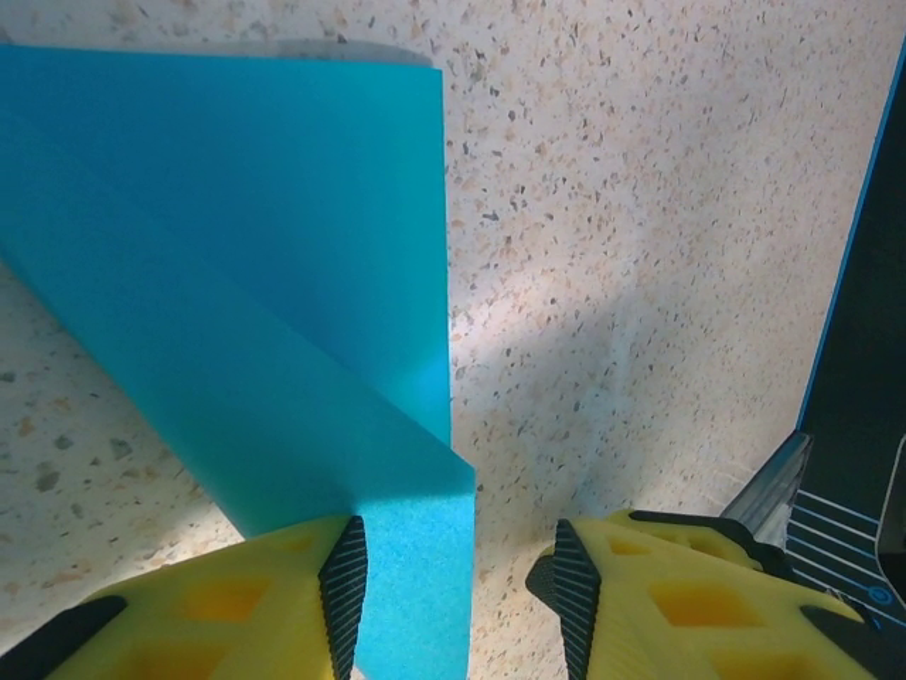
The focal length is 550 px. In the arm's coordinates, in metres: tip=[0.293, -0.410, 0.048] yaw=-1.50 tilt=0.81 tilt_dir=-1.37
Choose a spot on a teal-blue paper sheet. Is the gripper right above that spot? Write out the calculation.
Teal-blue paper sheet: at (224, 220)
Going straight down, the gripper lands at: (416, 511)
Gap right in the picture ≈ -0.016 m
Gap up in the picture ≈ 0.052 m
Picture right, in the arm's axes = (cos(yaw), sin(yaw)) = (cos(-1.50), sin(-1.50)) = (0.071, -0.997)
Picture up, in the arm's axes = (-sin(yaw), cos(yaw)) = (0.997, 0.071)
Move = gap right × picture right + gap up × picture up = -0.016 × (0.071, -0.997) + 0.052 × (0.997, 0.071) = (0.051, 0.020) m
New position = tip + move = (0.293, -0.410) + (0.051, 0.020) = (0.344, -0.390) m
Distance to move = √(0.051² + 0.020²) = 0.055 m
Lined up (within 0.02 m)? 0.055 ≥ 0.02, so no
